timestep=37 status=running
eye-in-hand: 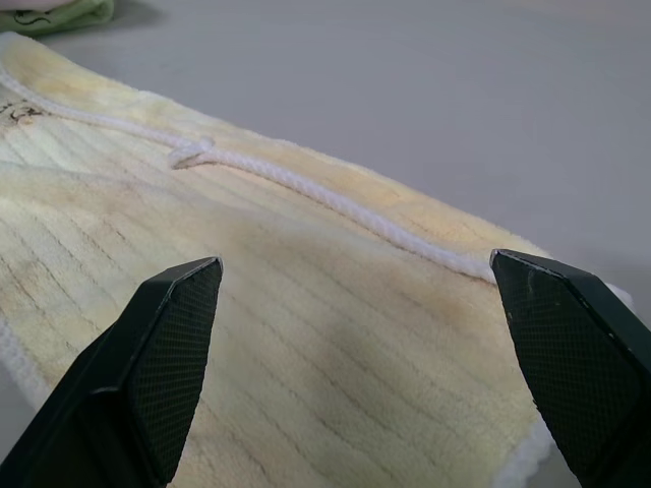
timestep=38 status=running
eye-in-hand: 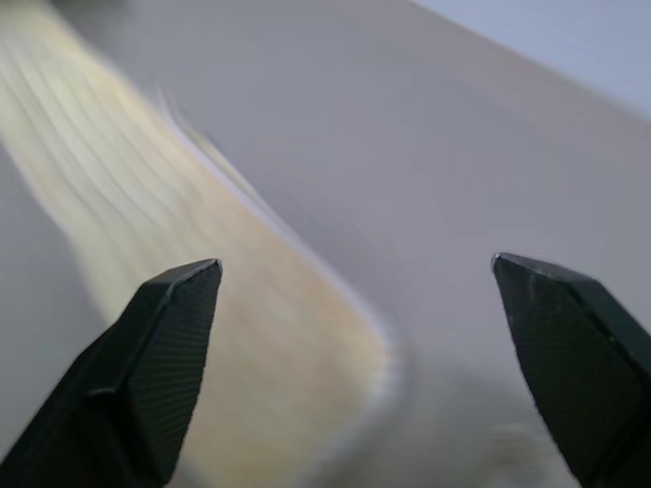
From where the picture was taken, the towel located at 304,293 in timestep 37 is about 0.177 metres away.
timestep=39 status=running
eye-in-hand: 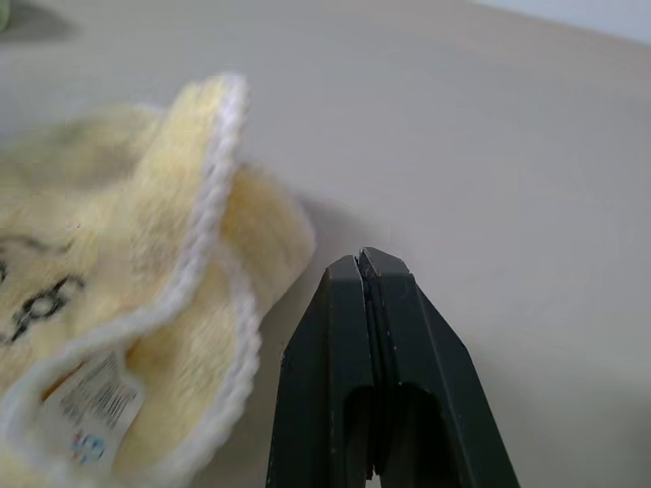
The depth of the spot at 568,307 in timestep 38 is 0.072 metres.
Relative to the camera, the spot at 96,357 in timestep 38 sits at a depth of 0.062 metres.
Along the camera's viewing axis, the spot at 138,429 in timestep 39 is 0.099 metres out.
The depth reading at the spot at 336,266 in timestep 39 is 0.085 metres.
